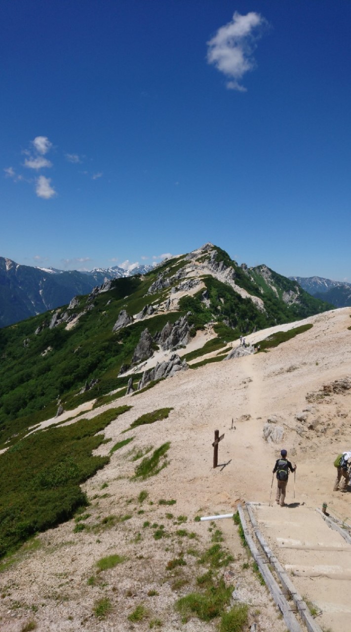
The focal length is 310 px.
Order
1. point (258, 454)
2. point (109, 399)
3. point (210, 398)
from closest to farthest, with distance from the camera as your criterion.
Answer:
point (258, 454), point (210, 398), point (109, 399)

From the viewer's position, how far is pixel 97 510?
19391 millimetres

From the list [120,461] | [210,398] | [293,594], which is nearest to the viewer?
[293,594]

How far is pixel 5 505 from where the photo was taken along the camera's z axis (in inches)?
907

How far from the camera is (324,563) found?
35.0 feet

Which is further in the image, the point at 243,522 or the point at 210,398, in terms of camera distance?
the point at 210,398

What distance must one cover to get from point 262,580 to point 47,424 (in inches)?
2796

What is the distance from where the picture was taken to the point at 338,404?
23.2 meters

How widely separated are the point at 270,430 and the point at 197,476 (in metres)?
6.64

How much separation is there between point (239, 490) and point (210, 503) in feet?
6.15

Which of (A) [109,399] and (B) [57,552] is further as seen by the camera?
(A) [109,399]

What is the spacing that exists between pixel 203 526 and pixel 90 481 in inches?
512

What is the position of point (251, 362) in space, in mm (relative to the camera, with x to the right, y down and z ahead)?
(10630, 6454, 43406)

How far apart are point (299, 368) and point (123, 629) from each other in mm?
29866

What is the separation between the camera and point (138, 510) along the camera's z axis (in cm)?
1784

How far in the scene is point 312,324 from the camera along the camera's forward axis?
5325cm

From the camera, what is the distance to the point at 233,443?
75.2 feet

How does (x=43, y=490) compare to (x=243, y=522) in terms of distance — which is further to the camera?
(x=43, y=490)

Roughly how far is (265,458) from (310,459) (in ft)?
8.95

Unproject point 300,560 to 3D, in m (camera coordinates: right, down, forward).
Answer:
(4.39, 8.57, 10.88)

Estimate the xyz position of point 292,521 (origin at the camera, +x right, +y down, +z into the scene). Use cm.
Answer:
(517, 903, 1367)

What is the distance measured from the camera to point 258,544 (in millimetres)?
12047

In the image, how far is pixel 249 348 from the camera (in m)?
50.5
